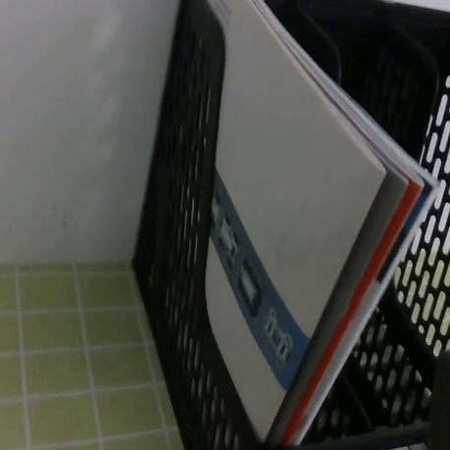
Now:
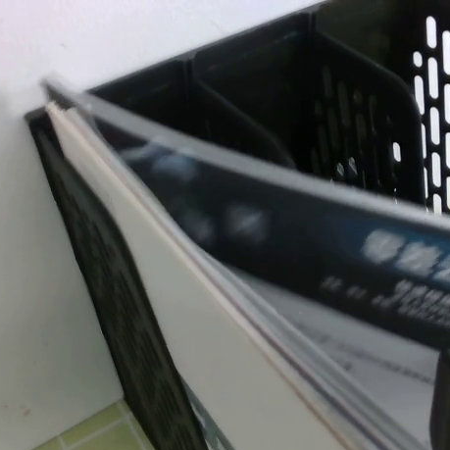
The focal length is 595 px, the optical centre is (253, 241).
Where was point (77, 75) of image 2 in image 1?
out of view
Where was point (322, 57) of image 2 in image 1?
[387, 39]
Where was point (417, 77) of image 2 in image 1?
[444, 96]
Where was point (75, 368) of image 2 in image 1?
[114, 209]
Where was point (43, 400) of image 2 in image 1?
[80, 222]
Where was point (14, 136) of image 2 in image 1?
out of view
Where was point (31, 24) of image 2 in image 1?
out of view
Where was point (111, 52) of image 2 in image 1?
out of view
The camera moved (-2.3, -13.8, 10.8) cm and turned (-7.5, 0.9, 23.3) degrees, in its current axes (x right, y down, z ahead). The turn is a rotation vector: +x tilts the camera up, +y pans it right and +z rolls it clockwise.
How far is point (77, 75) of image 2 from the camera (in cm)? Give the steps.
Same point in image 1: out of view, so can't triangulate
Depth by eye ≈ 28.9 cm
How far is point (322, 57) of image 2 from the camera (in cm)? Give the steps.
Same point in image 1: (387, 39)
Lens distortion: small
Without the rotation = (387, 39) rotated by (7.5, -0.9, -23.3) degrees = (273, -88)
Disparity in y = -88 − 57 = -145 px
Pixels from centre = -88 − 241 = -329 px
Depth = (focal length × move down − pixels from centre × move ahead) ÷ disparity = (595 × (-13.8) − (-329) × 10.8) ÷ (-145) = (-8211 − (-3553.2)) ÷ (-145) = -4657.8 ÷ (-145) = 32.1 cm
